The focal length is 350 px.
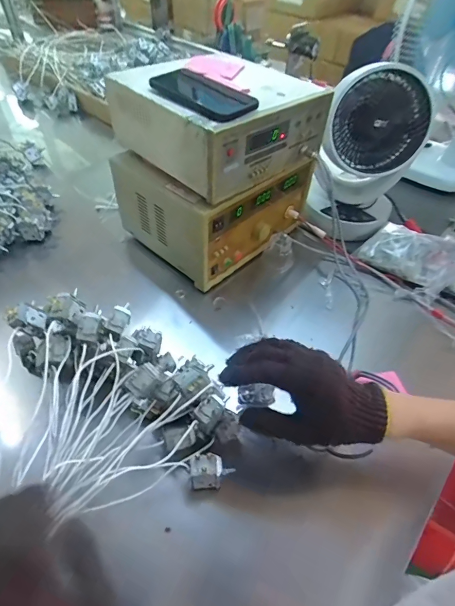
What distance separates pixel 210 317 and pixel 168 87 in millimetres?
361

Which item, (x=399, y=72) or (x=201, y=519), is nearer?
(x=201, y=519)

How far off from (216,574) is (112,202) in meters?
0.715

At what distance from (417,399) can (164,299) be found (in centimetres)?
44.1

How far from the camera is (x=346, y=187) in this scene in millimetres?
814

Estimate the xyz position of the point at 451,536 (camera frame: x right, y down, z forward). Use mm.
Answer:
(510, 532, 805)

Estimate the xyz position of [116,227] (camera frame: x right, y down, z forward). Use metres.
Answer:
(-0.236, -0.161, 0.748)

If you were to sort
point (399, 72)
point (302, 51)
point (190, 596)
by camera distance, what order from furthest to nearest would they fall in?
1. point (302, 51)
2. point (399, 72)
3. point (190, 596)

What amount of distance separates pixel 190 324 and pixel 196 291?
6.8 centimetres

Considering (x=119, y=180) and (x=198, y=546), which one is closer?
(x=198, y=546)

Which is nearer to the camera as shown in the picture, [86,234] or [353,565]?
[353,565]

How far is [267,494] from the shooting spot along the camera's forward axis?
507mm

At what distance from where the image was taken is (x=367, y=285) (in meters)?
0.706

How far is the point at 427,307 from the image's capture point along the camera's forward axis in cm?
66.5

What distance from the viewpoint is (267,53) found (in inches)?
61.31

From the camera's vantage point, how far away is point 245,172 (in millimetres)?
543

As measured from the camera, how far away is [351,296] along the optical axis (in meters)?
0.675

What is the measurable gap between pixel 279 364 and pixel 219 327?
0.256 metres

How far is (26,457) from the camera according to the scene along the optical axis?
41.4 centimetres

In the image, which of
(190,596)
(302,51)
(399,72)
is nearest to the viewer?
(190,596)

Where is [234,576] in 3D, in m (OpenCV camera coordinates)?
(0.009, 0.362, 0.467)

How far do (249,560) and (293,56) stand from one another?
58.85 inches

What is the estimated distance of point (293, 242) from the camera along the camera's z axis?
723 mm
